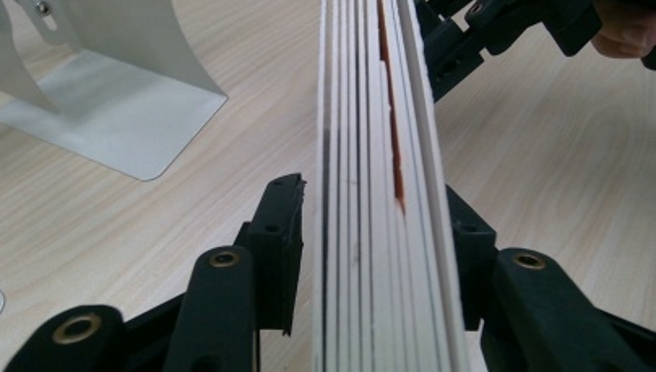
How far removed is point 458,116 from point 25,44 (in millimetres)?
343

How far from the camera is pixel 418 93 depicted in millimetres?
82

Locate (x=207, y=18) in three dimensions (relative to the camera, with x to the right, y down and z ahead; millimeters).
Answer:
(-108, -150, 314)

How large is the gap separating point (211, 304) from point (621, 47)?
202 mm

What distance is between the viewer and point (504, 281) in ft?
0.229

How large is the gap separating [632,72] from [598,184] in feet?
0.463

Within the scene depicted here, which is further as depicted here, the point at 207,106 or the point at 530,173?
the point at 207,106

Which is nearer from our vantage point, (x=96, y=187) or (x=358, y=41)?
(x=358, y=41)

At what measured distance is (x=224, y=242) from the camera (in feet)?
0.615

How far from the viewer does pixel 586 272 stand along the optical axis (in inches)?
7.38

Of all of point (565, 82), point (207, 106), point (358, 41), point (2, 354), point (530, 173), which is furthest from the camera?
point (565, 82)

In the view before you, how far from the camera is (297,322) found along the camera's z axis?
166 millimetres

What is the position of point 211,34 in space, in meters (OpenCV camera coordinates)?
(-0.099, -0.129, 0.298)

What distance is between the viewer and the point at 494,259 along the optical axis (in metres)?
0.079

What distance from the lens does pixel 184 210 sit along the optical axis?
0.198m

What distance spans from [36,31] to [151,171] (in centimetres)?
19.5

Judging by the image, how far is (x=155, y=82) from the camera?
0.849 feet

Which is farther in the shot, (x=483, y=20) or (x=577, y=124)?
(x=577, y=124)

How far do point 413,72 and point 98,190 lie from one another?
7.74 inches

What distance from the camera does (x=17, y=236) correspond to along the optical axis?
0.184m

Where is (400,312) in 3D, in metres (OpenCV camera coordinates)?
(0.013, 0.022, 0.062)

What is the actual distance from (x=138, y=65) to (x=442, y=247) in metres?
0.279

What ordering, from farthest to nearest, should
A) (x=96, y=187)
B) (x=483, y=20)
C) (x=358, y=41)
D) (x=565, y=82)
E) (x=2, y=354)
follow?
1. (x=565, y=82)
2. (x=96, y=187)
3. (x=2, y=354)
4. (x=483, y=20)
5. (x=358, y=41)
